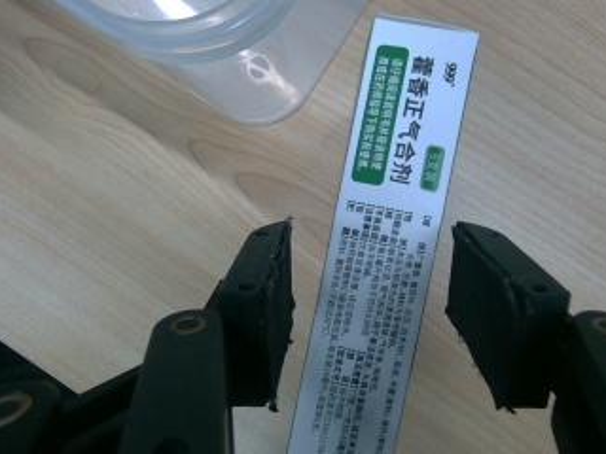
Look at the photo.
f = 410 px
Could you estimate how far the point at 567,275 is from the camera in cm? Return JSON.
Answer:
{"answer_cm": 18.6}
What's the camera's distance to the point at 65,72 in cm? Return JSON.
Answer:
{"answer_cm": 21.3}
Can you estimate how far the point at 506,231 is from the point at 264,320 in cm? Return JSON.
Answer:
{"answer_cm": 15.6}
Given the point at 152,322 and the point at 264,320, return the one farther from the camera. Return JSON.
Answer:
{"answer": "point at 152,322"}
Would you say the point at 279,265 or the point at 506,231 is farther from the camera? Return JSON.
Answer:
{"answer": "point at 506,231"}
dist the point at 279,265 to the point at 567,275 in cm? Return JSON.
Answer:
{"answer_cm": 16.5}
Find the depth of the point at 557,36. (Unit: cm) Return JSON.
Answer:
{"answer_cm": 18.7}
